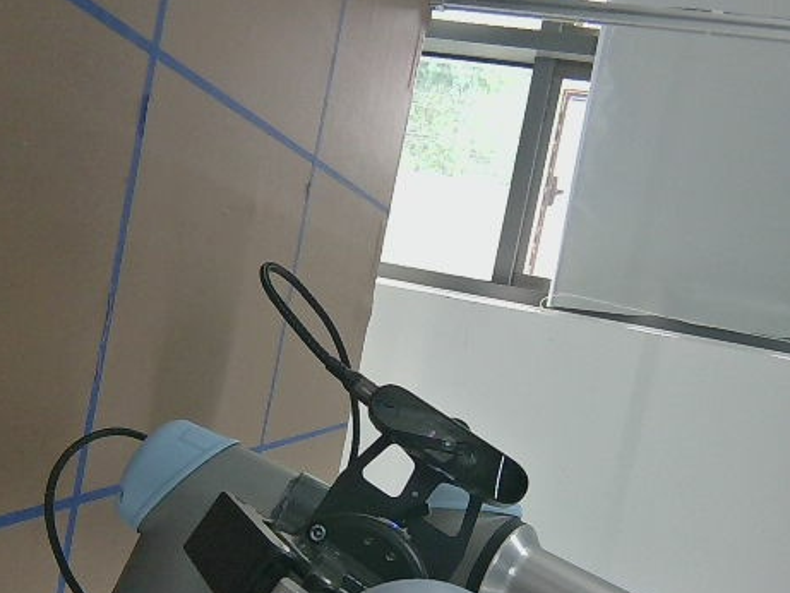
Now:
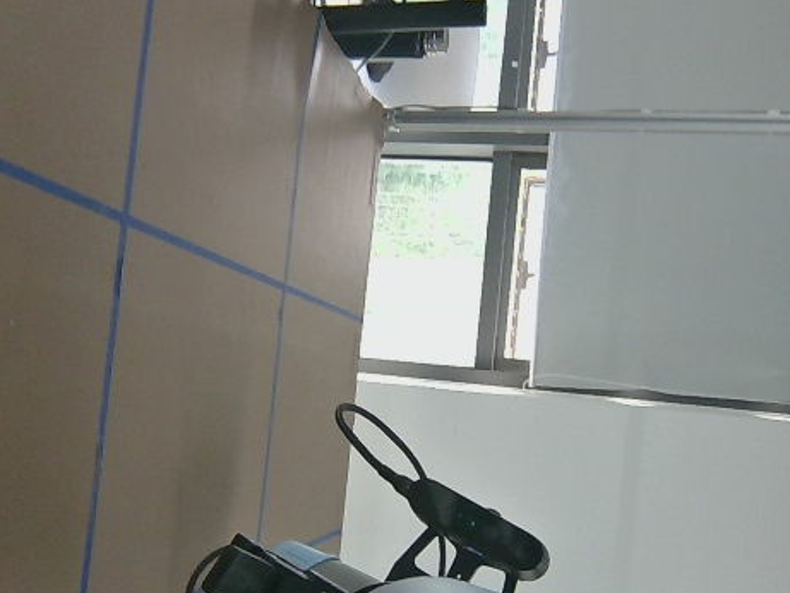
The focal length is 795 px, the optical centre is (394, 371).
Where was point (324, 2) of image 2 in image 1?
out of view
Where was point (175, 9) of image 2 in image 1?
out of view
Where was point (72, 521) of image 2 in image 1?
[79, 374]
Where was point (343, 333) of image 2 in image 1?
[368, 222]
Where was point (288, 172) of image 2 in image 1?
[329, 33]
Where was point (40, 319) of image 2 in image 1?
[57, 146]
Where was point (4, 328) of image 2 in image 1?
[17, 148]
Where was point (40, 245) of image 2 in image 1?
[61, 61]
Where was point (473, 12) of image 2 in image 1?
out of view
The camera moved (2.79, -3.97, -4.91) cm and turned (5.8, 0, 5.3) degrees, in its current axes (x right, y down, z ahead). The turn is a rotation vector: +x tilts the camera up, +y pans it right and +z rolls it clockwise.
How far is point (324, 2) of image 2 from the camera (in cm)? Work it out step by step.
Same point in image 1: out of view, so can't triangulate
Depth ≈ 112.5 cm
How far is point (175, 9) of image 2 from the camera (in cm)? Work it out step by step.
Same point in image 1: out of view, so can't triangulate
Depth ≈ 78.8 cm
